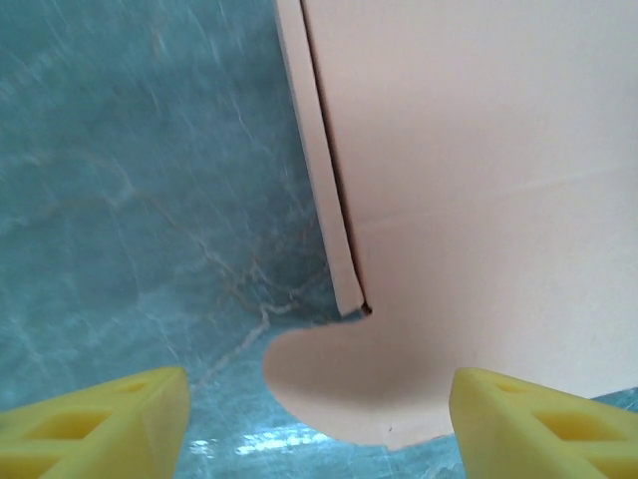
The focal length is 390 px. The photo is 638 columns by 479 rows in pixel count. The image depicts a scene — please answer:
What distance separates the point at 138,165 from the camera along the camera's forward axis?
5.54 inches

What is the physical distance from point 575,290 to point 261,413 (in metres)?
0.115

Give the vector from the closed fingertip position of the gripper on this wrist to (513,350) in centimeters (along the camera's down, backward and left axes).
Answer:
(-0.4, -1.6, -5.5)

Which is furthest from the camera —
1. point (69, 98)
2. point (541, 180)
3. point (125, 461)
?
point (69, 98)

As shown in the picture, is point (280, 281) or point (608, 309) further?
point (280, 281)

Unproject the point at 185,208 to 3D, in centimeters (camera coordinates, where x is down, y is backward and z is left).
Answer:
(-1.2, -14.3, 4.7)

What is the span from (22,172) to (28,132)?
0.56 inches

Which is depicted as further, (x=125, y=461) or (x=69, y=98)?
(x=69, y=98)

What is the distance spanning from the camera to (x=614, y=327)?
0.363ft

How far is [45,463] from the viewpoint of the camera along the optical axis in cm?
5.8

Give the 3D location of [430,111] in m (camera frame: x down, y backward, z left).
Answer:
(-0.035, -0.105, -0.031)

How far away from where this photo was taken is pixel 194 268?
0.474ft

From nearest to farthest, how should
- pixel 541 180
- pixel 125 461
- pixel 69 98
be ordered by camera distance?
1. pixel 125 461
2. pixel 541 180
3. pixel 69 98

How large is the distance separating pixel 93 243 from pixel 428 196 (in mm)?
117

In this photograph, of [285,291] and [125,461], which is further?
[285,291]

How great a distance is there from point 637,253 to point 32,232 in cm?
19.4

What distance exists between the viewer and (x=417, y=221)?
10.6 cm

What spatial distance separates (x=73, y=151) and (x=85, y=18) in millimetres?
46

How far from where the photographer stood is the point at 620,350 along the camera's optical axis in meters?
0.111

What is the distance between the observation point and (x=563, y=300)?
0.358 ft

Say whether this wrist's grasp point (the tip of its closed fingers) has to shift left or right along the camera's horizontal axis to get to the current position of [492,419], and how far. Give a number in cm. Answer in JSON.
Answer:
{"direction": "right", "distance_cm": 3.2}

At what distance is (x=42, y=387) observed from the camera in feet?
0.467

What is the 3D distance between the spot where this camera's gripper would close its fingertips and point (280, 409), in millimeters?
66

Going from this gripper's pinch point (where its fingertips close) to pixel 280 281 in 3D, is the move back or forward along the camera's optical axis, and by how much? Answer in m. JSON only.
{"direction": "forward", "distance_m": 0.054}

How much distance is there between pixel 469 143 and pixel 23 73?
0.492ft

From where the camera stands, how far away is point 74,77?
137 millimetres

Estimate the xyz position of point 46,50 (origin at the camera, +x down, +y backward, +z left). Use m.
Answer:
(-0.066, -0.136, 0.094)
